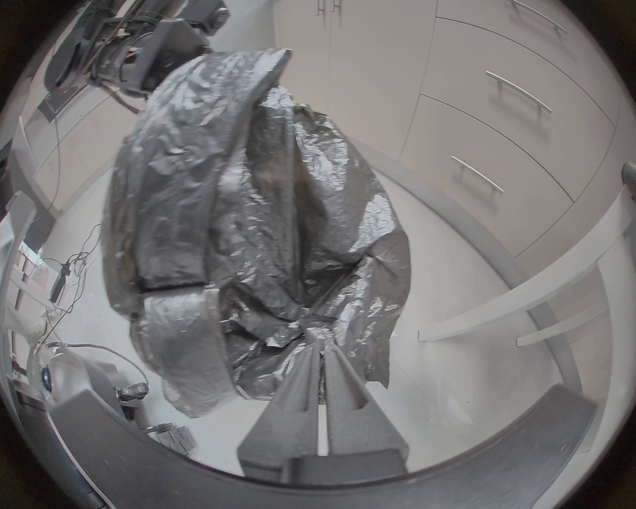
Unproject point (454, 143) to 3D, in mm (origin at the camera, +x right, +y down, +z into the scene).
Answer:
(342, -280, 316)

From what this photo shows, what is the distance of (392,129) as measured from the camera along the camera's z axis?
1.430 ft

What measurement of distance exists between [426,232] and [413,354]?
0.35 metres

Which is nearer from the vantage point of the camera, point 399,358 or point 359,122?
point 399,358

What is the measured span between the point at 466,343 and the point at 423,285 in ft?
0.61

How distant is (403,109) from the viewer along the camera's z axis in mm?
366

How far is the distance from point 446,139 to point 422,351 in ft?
1.70

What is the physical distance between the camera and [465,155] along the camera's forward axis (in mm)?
309

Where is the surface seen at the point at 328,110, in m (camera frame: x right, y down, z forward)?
(0.041, -0.593, 0.580)

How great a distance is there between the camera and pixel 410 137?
0.41 metres

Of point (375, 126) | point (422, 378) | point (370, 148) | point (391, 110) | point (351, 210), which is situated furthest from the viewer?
point (370, 148)

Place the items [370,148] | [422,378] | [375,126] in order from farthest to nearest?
[370,148] > [375,126] > [422,378]

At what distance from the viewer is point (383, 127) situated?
0.45m

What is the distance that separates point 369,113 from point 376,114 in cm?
2.9

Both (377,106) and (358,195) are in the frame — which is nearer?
(358,195)

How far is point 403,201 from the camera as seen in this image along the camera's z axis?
1.812 ft

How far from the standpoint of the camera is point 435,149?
369 millimetres

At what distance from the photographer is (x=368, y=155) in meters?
0.63

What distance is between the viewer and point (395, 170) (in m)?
0.57

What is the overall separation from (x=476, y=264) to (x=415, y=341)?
337 mm

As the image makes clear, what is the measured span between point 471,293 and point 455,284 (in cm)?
5.9

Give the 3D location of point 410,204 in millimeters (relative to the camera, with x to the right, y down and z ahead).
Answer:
(318, -174, 544)

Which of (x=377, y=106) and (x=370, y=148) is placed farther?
(x=370, y=148)
